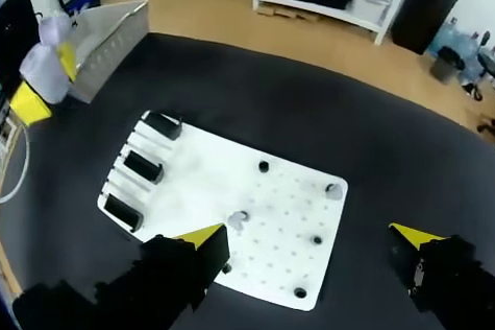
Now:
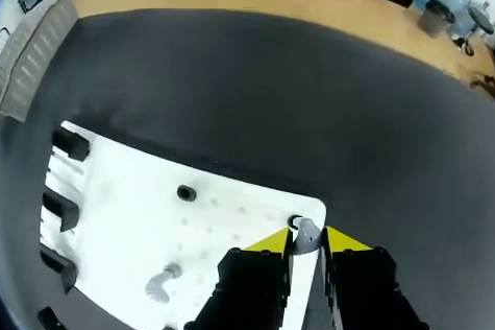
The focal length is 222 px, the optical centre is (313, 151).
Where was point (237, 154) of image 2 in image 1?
[295, 149]
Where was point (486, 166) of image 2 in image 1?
[464, 178]
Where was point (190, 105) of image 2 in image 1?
[265, 117]
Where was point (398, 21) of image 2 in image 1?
[412, 68]
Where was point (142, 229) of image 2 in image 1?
[223, 188]
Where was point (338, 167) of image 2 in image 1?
[356, 164]
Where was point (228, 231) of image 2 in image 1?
[288, 193]
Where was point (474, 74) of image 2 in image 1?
[481, 118]
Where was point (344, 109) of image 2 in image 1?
[361, 131]
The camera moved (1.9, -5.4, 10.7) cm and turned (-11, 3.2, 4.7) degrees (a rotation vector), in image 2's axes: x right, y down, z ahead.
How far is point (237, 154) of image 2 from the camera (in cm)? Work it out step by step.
In image 1: (295, 149)
Lens distortion: small
With the camera's turn undone = (295, 149) rotated by (11, -3.2, -4.7) degrees = (280, 108)
Parallax in y = 108 - 154 = -46 px
Pixels from centre = 108 - 151 = -43 px
Depth = (focal length * move down - pixels from centre * move ahead) / parallax = (222 * (-5.4) - (-43) * 10.7) / (-46) = (-1198.8 - (-460.1)) / (-46) = -738.7 / (-46) = 16.1 cm
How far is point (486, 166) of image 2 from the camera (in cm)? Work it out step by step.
In image 1: (464, 178)
Lens distortion: too large to triangulate
Depth by eye ~ 21.9 cm
